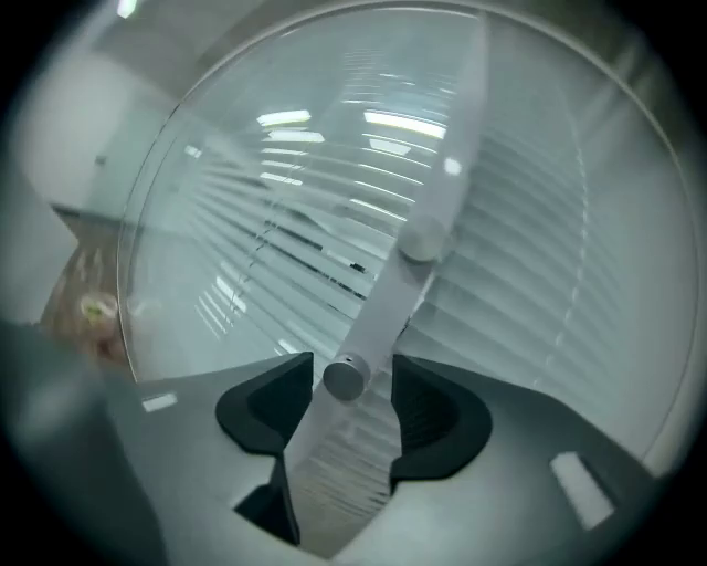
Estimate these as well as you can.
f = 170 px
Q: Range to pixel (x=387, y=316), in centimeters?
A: Roughly 11.3 centimeters
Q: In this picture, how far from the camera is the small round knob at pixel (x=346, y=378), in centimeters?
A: Roughly 10.1 centimeters
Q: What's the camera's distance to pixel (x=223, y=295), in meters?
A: Roughly 0.205 meters
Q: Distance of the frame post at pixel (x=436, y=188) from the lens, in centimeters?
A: Roughly 10.8 centimeters
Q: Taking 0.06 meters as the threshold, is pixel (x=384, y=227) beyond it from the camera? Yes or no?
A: Yes
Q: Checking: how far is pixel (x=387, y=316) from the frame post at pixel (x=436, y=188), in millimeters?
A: Roughly 101 millimeters
